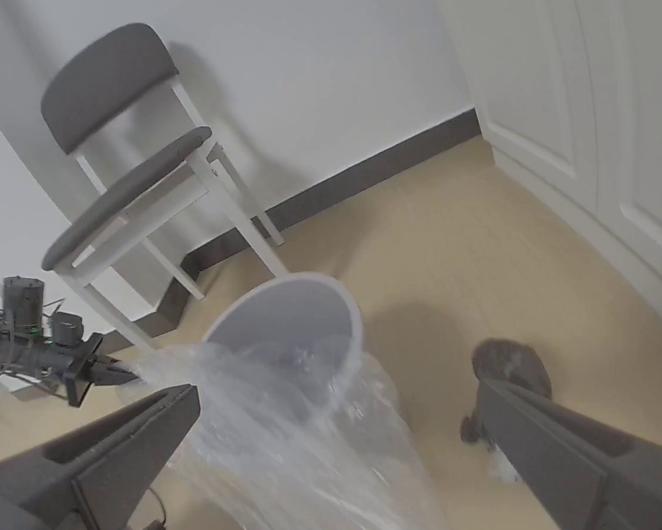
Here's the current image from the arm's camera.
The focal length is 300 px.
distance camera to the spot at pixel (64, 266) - 444 mm
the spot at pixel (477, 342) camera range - 450 mm
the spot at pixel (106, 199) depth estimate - 425 mm
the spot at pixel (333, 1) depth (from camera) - 624 mm
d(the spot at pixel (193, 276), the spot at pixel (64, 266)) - 645 mm
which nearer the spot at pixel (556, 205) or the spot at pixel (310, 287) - The spot at pixel (310, 287)
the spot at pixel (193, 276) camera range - 1087 mm
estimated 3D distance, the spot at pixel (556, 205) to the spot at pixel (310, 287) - 507 mm
